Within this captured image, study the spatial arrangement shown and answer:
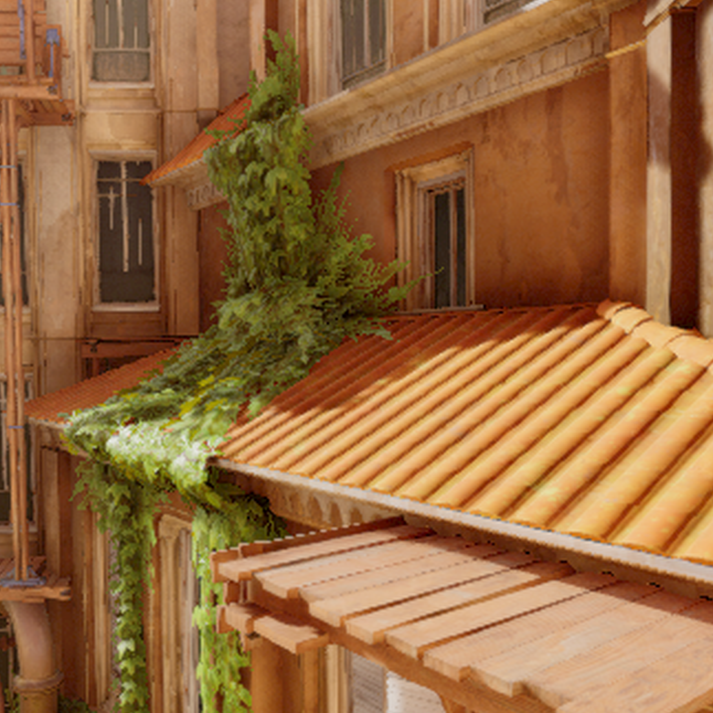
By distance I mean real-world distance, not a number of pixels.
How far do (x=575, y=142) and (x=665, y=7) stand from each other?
4.84 feet

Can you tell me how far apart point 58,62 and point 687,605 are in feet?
38.3

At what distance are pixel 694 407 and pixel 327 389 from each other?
3.16m

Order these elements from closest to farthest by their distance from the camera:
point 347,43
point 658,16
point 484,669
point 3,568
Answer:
point 484,669
point 658,16
point 347,43
point 3,568

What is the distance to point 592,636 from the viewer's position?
320 cm

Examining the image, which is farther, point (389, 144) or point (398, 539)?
point (389, 144)

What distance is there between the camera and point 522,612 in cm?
344

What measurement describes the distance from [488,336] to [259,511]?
2.69 m

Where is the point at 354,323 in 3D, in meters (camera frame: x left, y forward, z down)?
(0.09, 8.58, -0.39)

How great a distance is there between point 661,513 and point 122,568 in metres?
6.96

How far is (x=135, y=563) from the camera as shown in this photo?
8.58 m

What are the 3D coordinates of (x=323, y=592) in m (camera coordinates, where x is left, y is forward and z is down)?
(0.19, 3.59, 1.20)

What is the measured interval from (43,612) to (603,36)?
995 centimetres

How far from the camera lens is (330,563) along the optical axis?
4074mm

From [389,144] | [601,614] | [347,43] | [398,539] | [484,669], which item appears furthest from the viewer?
[347,43]

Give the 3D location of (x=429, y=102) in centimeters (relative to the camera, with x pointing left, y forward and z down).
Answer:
(-71, 800, -273)

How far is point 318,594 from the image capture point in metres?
3.55

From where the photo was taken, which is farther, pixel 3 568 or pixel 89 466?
pixel 3 568

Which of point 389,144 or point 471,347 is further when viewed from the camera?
point 389,144

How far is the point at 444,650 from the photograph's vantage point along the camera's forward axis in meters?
2.97

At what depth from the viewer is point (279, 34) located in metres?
9.98

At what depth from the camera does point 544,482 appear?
4.25 meters

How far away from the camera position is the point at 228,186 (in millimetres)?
10073
